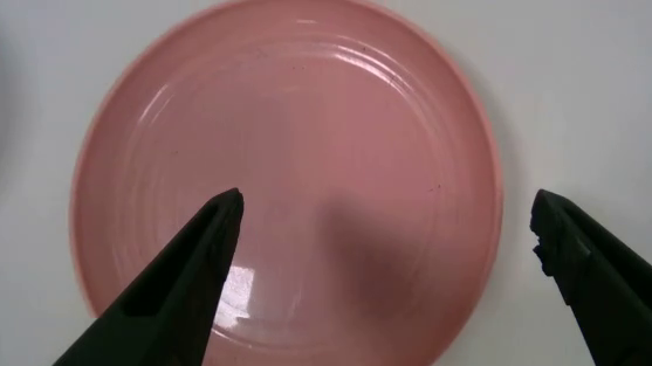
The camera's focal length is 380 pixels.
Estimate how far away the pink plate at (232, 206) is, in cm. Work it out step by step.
Real size ≈ 17.8 cm
Edges: (70, 206), (501, 206)
Size in the image = 501 − 70 = 431 px
Depth = focal length × real size ÷ size in the image = 380 × 17.8 ÷ 431 = 15.7 cm
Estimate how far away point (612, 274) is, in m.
0.09
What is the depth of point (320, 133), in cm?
16.8
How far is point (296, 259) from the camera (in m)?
0.17
